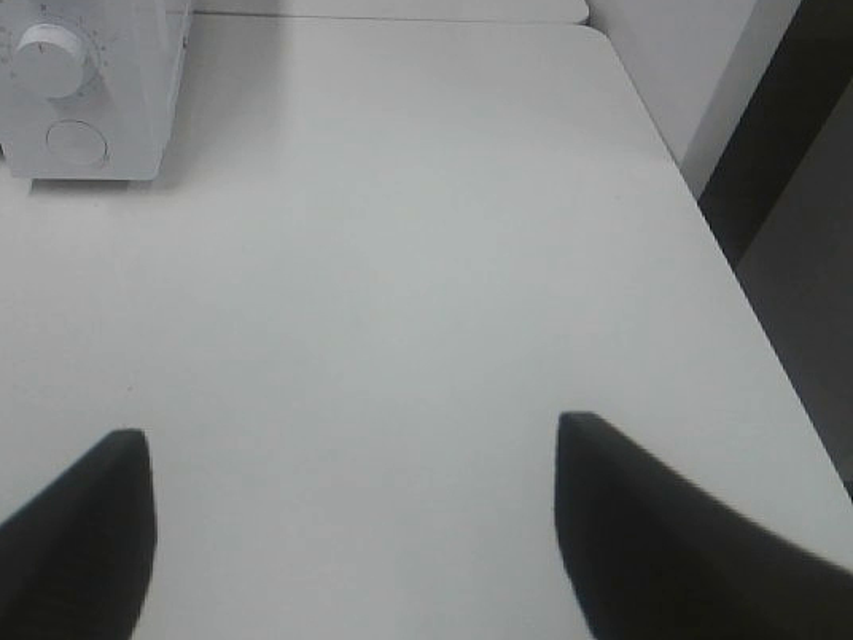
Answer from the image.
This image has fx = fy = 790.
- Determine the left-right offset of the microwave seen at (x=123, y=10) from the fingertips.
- 11.0 cm to the left
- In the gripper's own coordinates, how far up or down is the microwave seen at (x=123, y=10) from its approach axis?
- 4.8 cm up
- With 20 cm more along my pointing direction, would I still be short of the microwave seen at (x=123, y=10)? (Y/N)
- Y
